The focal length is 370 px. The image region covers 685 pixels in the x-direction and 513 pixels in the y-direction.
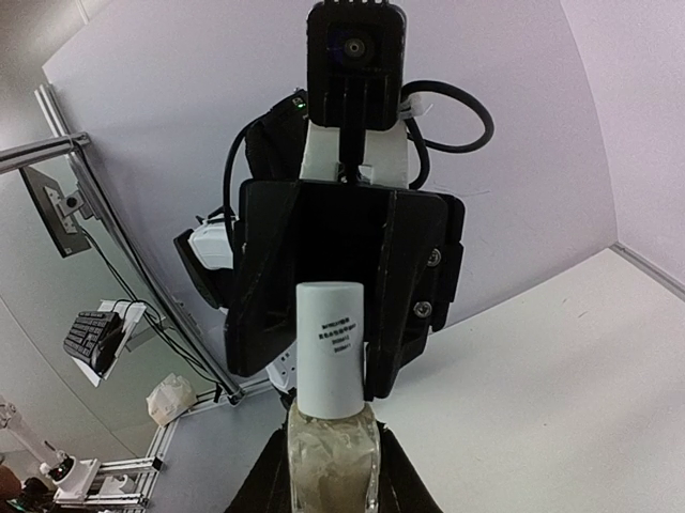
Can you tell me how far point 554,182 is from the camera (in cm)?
69.0

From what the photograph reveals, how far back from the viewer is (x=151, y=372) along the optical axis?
52.83 inches

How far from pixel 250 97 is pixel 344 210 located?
58.2cm

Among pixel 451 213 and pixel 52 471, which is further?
pixel 52 471

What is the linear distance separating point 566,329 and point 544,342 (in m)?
0.054

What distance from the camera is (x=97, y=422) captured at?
1498 millimetres

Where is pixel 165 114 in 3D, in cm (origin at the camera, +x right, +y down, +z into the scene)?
(-33.4, -28.0, 63.8)

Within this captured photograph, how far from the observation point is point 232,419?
831 millimetres

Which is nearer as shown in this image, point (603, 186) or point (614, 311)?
point (614, 311)

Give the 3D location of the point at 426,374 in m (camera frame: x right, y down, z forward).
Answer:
(0.184, 0.237, 0.702)

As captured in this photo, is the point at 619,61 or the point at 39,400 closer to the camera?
the point at 619,61

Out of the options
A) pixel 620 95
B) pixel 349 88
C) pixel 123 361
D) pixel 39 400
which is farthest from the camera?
pixel 39 400

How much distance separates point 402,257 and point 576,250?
0.842 metres

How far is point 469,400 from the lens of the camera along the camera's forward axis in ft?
1.952

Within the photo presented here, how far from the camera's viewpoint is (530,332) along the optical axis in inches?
25.76

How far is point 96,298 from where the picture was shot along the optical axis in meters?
1.215

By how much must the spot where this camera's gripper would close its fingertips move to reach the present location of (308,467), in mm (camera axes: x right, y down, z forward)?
(-8, -6, -24)

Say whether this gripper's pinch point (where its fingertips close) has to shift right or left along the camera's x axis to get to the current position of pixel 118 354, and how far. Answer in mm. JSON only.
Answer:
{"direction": "left", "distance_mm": 419}

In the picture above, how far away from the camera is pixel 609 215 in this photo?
717mm

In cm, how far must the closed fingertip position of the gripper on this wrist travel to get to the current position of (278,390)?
57.6

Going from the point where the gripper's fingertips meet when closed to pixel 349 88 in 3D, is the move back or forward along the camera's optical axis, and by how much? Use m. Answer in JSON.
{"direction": "forward", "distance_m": 0.041}

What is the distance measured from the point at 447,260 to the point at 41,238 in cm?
154.0

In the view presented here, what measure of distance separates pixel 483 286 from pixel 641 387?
0.422 metres

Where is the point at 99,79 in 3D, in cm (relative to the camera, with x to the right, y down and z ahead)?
(-49.1, -37.0, 59.9)

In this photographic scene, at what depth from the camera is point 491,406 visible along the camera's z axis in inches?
21.94

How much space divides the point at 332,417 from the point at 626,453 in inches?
21.45

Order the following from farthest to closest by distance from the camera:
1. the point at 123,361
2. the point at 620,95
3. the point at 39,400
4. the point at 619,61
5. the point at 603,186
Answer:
the point at 39,400, the point at 123,361, the point at 603,186, the point at 620,95, the point at 619,61
